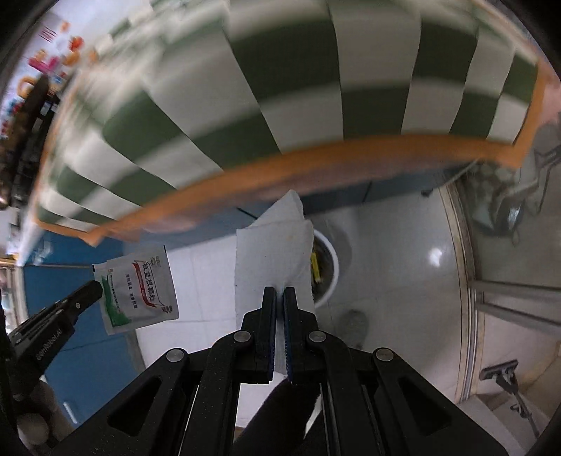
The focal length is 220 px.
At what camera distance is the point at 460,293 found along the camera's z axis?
0.683 m

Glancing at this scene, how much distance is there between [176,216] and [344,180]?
0.951ft

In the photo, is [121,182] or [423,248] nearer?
[121,182]

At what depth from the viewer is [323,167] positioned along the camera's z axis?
0.261m

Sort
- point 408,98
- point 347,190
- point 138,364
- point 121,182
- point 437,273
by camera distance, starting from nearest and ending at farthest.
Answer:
point 408,98 < point 121,182 < point 347,190 < point 437,273 < point 138,364

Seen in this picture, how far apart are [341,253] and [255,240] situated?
0.744m

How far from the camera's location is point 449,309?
68.9cm

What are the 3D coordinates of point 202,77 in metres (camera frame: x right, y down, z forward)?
(-0.060, -0.122, 0.123)

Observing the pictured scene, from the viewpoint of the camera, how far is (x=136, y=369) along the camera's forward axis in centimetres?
94.9

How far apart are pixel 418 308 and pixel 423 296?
0.168 feet

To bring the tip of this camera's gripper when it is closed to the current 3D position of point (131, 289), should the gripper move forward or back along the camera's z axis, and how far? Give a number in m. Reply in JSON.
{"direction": "forward", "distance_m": 0.037}

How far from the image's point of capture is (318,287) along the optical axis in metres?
0.716

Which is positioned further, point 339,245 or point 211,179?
point 339,245

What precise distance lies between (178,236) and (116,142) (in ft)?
1.881

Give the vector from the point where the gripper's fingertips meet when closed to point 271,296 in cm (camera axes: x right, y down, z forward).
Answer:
(-0.6, -0.6, -2.0)

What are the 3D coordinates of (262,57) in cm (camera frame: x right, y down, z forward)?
(-1.3, -13.2, 11.6)

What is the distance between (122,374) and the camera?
81.7 cm

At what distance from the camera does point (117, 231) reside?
13.80 inches

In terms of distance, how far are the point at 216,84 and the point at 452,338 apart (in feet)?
3.738

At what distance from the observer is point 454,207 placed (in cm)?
71.3

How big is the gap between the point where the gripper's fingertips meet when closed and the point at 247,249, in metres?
0.039

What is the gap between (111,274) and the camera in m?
0.160

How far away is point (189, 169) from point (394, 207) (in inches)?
31.73

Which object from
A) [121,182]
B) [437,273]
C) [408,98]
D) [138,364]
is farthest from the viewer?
[138,364]

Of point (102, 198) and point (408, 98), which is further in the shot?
point (102, 198)

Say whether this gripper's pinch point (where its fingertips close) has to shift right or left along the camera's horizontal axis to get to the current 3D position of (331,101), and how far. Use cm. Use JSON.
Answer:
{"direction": "right", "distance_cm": 4.7}

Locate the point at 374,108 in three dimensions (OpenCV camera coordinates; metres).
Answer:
(0.095, -0.132, 0.176)
